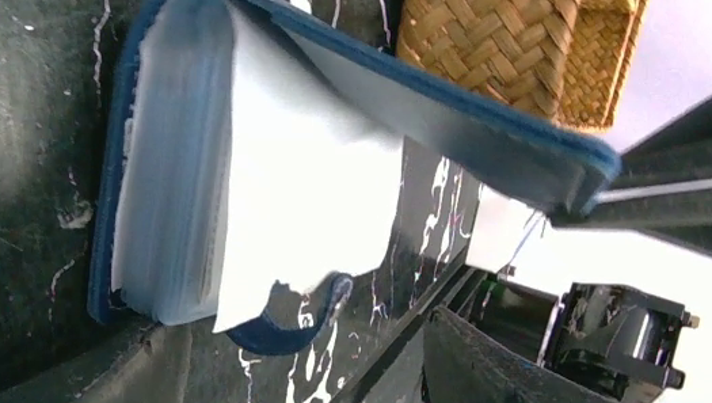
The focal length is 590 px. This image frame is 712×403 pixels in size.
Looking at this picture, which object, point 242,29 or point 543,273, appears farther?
point 543,273

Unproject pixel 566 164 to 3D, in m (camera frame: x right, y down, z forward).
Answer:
(0.038, -0.006, 0.110)

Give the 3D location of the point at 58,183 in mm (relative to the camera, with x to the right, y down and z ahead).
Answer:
(-58, -4, 111)

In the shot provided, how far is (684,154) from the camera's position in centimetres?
13.8

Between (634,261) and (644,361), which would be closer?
(644,361)

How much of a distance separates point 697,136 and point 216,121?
13.5 centimetres

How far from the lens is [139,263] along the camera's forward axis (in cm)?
11.8

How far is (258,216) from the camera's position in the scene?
119mm

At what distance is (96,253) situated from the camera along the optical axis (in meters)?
0.12

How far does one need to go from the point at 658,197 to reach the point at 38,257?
135 mm

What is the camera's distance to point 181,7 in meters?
0.11

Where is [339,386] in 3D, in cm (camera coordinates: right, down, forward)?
(-0.8, 8.9, 27.6)

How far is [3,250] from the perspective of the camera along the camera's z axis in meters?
0.10

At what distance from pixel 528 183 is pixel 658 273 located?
658 mm

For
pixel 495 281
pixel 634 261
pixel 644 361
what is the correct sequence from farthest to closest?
pixel 634 261
pixel 495 281
pixel 644 361

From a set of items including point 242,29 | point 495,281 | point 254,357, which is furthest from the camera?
point 495,281

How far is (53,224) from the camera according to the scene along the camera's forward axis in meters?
0.11

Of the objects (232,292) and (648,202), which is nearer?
(232,292)

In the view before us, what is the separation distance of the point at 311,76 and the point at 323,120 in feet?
0.04

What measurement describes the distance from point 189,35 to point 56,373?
0.06m

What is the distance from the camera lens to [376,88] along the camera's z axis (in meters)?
0.12

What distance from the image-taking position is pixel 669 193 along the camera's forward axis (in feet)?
0.45

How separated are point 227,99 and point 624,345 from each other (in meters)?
0.40
